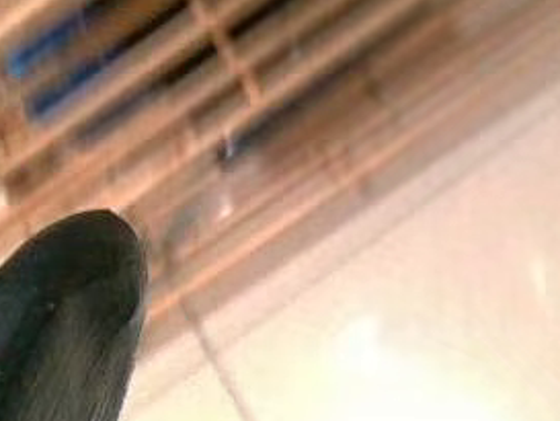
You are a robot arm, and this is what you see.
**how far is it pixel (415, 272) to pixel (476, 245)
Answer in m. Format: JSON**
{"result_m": 0.061}

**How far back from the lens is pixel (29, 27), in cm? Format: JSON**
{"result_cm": 37.6}

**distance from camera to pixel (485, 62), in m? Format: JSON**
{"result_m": 0.778}

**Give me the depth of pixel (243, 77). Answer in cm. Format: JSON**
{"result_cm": 55.9}

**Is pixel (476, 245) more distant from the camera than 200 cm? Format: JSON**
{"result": false}

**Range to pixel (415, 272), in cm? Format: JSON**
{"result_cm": 75.8}

